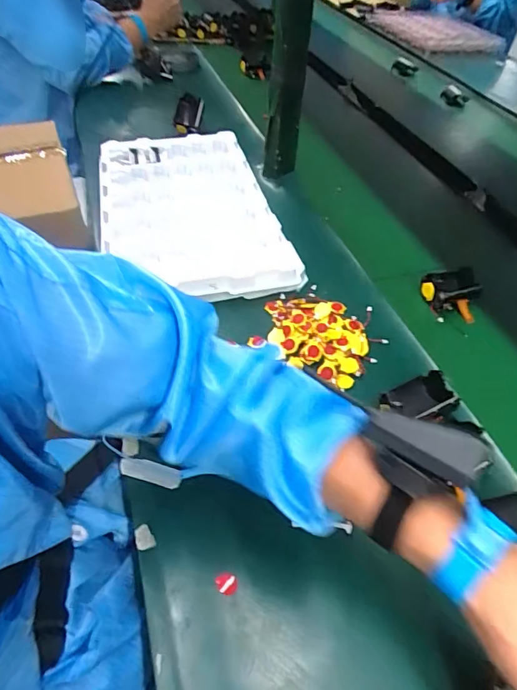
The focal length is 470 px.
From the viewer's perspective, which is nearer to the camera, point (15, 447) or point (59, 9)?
point (15, 447)

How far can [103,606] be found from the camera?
43.9 cm

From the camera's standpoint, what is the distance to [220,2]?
228.7 centimetres

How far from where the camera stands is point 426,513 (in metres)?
0.280

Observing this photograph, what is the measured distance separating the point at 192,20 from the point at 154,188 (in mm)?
1219

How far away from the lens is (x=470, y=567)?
264 millimetres

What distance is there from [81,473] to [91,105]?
3.264ft

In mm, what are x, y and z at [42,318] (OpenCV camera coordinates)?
(-126, -16, 275)

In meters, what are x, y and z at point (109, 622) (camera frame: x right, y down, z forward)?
(-0.136, 0.254, 0.430)

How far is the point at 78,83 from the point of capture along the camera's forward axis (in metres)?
1.208

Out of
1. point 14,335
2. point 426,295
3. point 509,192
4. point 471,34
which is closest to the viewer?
point 14,335

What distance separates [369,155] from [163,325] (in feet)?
3.069

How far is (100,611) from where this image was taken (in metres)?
0.434

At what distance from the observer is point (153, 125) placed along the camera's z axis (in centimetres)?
111.8

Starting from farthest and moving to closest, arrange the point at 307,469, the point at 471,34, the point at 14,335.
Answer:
the point at 471,34 > the point at 307,469 > the point at 14,335

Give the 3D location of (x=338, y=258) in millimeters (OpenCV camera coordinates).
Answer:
(122, -131, 715)

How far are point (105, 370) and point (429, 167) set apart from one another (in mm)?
955

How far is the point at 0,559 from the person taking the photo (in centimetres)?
28.3

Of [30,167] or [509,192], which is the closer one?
[30,167]

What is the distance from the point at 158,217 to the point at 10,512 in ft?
1.787

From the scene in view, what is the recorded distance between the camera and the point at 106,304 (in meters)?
0.312

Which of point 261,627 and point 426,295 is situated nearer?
point 261,627

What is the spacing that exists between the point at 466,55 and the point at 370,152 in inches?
26.03
